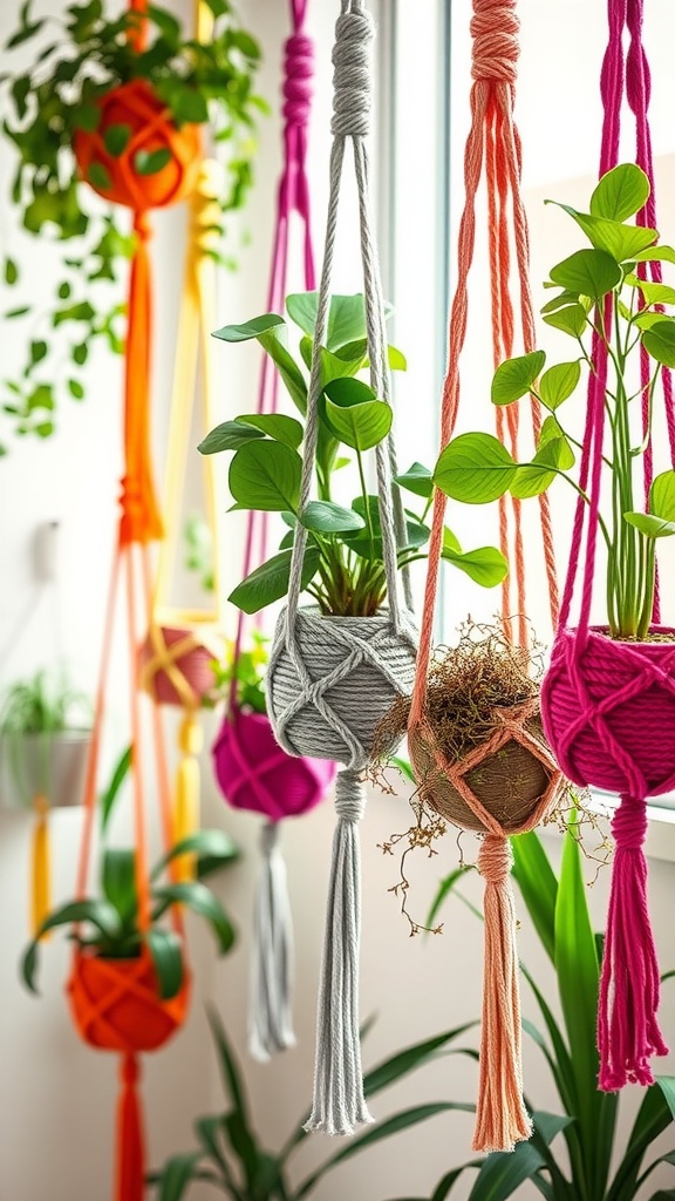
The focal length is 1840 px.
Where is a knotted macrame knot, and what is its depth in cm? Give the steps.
Location: (352, 75)
Edges: (349, 136), (354, 12)
Apparent size = sqrt((354 - 349)^2 + (136 - 12)^2) = 124 px
Real size: about 10.4 cm
Depth = focal length * real size / apparent size = 1840 * 10.4 / 124 = 154.3 cm
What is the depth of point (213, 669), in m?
2.294
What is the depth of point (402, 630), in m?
1.546
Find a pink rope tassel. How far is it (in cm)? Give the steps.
Location: (629, 961)
Edges: (622, 1086), (632, 798)
Apparent size = sqrt((632 - 622)^2 + (1086 - 798)^2) = 288 px
Real size: about 21.9 cm
Depth = focal length * real size / apparent size = 1840 * 21.9 / 288 = 139.9 cm
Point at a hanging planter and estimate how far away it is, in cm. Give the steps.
Location: (485, 739)
Edges: (471, 629), (504, 833)
Apparent size = sqrt((504 - 471)^2 + (833 - 629)^2) = 207 px
Real size: about 16.5 cm
Depth = focal length * real size / apparent size = 1840 * 16.5 / 207 = 146.7 cm
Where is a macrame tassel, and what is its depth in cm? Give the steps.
Location: (341, 978)
Edges: (334, 1133), (348, 768)
Apparent size = sqrt((348 - 334)^2 + (1133 - 768)^2) = 365 px
Real size: about 30.6 cm
Depth = focal length * real size / apparent size = 1840 * 30.6 / 365 = 154.3 cm
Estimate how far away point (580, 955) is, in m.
1.747
